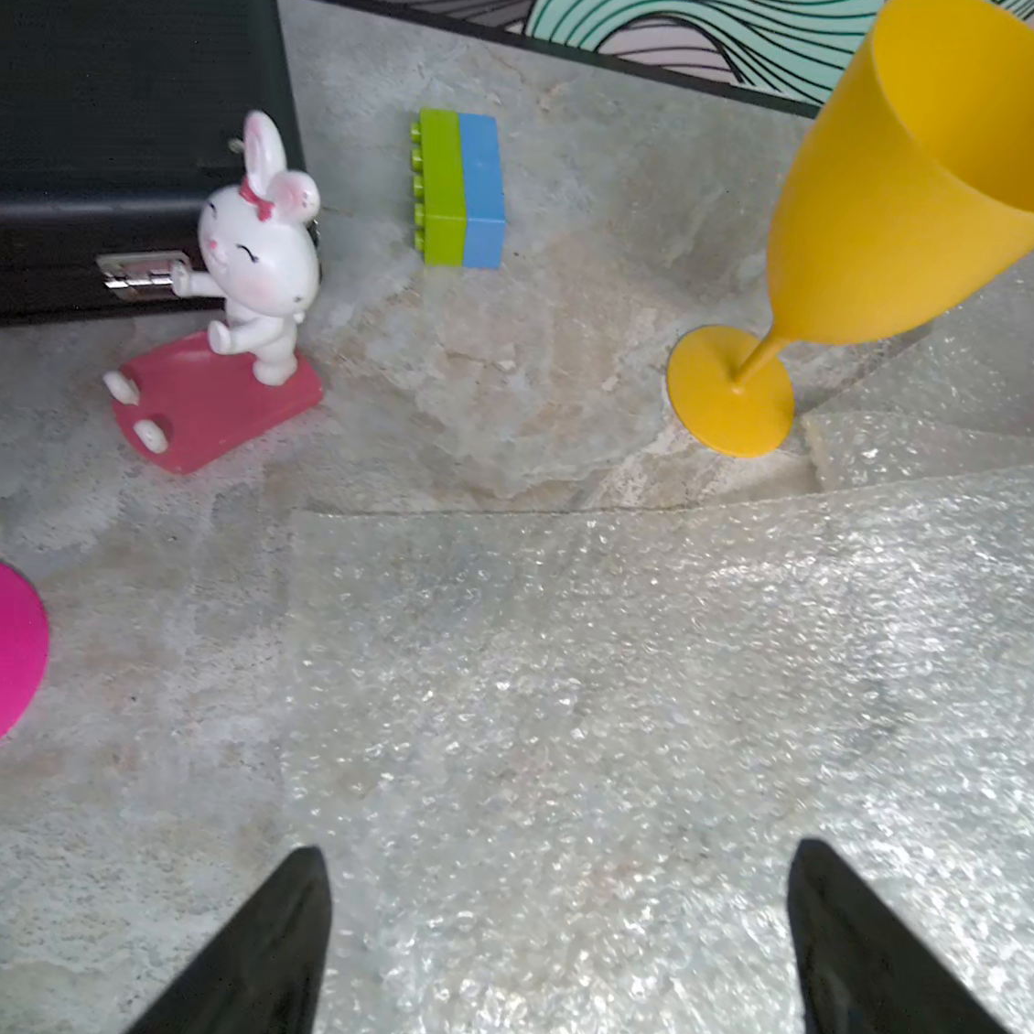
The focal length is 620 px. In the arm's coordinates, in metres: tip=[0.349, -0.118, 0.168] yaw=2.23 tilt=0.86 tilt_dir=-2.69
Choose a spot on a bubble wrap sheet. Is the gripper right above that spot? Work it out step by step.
Bubble wrap sheet: pixel (975, 674)
Spot straight below the gripper: (466, 801)
Gap right in the image ≈ 0.247 m
Gap up in the image ≈ 0.050 m
Image right, in the arm's axes = (cos(yaw), sin(yaw)) = (cos(2.23), sin(2.23)) = (-0.612, 0.790)
Image up, in the arm's axes = (-sin(yaw), cos(yaw)) = (-0.790, -0.612)
Move = gap right × image right + gap up × image up = 0.247 × (-0.612, 0.790) + 0.050 × (-0.790, -0.612) = (-0.191, 0.165) m
New position = tip + move = (0.349, -0.118) + (-0.191, 0.165) = (0.158, 0.047) m
Distance to move = √((-0.191)² + 0.165²) = 0.252 m
Lined up (within 0.02 m)? 0.252 ≥ 0.02, so no
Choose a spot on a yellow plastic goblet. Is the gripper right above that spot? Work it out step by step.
Yellow plastic goblet: pixel (866, 263)
Spot straight below the gripper: (466, 801)
Gap right in the image ≈ 0.113 m
Gap up in the image ≈ 0.157 m
Image right, in the arm's axes = (cos(yaw), sin(yaw)) = (cos(2.23), sin(2.23)) = (-0.612, 0.790)
Image up, in the arm's axes = (-sin(yaw), cos(yaw)) = (-0.790, -0.612)
Move = gap right × image right + gap up × image up = 0.113 × (-0.612, 0.790) + 0.157 × (-0.790, -0.612) = (-0.193, -0.007) m
New position = tip + move = (0.349, -0.118) + (-0.193, -0.007) = (0.156, -0.125) m
Distance to move = √((-0.193)² + (-0.007)²) = 0.193 m
Lined up (within 0.02 m)? 0.193 ≥ 0.02, so no
